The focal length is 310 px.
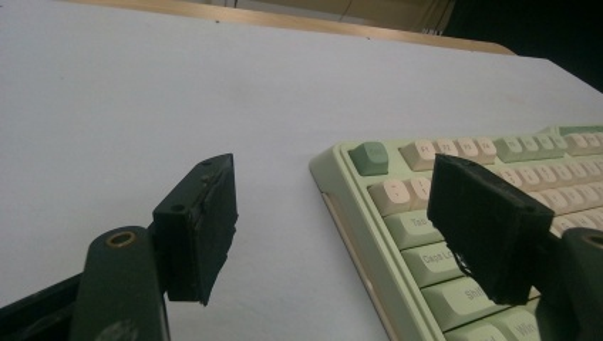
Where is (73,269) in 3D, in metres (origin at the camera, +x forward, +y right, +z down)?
(0.128, -0.095, 0.041)

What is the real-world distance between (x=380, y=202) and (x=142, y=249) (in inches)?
4.78

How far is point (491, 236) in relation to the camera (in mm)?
74

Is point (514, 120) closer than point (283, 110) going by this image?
No

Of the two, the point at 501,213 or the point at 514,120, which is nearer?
the point at 501,213

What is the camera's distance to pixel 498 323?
0.422 ft

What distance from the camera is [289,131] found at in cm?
23.0

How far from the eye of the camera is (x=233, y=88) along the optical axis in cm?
25.0

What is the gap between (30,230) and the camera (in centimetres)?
13.4

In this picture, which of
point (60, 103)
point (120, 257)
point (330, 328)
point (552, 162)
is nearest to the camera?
point (120, 257)

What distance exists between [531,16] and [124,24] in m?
1.158

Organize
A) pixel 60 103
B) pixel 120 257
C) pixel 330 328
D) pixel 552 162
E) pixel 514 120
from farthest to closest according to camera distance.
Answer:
pixel 514 120 > pixel 552 162 > pixel 60 103 > pixel 330 328 > pixel 120 257

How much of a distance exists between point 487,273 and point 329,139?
0.170 m

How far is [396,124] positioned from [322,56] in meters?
0.120

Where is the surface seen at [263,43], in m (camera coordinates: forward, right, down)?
(0.324, -0.040, -0.134)

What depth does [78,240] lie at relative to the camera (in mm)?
136

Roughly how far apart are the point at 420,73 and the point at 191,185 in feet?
1.181

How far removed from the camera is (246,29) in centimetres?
33.7

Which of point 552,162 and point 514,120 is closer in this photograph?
point 552,162

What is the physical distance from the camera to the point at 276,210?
177mm

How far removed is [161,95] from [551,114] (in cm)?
44.9

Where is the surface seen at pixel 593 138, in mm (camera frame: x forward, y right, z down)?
(265, 252, -28)

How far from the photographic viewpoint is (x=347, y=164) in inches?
6.94
